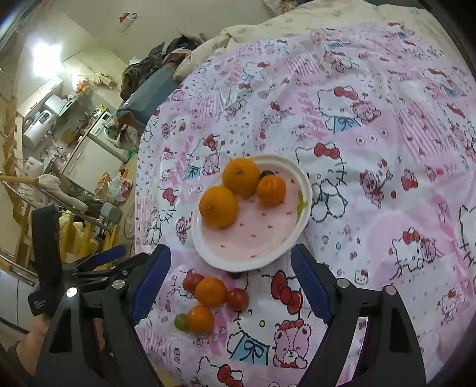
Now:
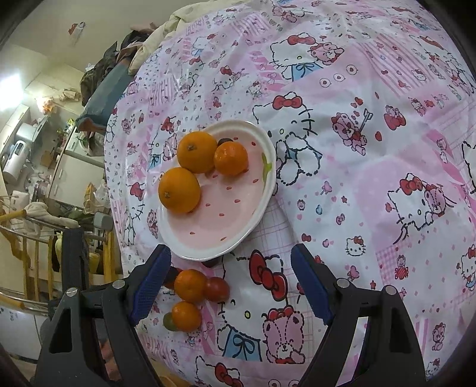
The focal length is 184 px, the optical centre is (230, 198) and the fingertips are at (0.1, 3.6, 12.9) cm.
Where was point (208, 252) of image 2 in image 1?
[236, 265]
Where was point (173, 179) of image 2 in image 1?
[217, 196]
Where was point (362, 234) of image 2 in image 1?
[367, 269]
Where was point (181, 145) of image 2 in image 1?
[229, 167]
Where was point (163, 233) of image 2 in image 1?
[195, 241]
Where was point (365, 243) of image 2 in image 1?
[369, 276]
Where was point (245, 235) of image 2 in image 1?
[275, 258]
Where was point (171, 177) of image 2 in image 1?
[215, 193]
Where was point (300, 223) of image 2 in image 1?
[322, 253]
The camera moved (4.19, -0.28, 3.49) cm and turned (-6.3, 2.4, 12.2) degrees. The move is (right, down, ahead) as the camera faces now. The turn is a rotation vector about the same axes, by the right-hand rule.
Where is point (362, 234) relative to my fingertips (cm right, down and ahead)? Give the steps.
In image 1: (367, 269)
Lens distortion: too large to triangulate
Estimated depth ~ 12.0 cm
Right of the camera ~ 10.8 cm
Down from the camera ~ 3.0 cm
Offset = (right, down, depth) - fingertips = (10.8, 3.0, 12.0) - (0.1, 3.6, 12.9) = (10.7, -0.6, -0.9) cm
Would the fingertips close on that exact spot? no
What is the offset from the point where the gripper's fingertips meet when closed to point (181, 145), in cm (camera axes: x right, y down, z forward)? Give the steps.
In image 1: (229, 167)
Lens distortion: too large to triangulate
Estimated depth ~ 24.3 cm
Right of the camera ~ -6.9 cm
Down from the camera ~ -7.4 cm
Offset = (right, down, depth) - fingertips = (-6.9, -7.4, 24.3) - (0.1, 3.6, 12.9) = (-7.0, -11.0, 11.4) cm
Would the fingertips close on that exact spot? no
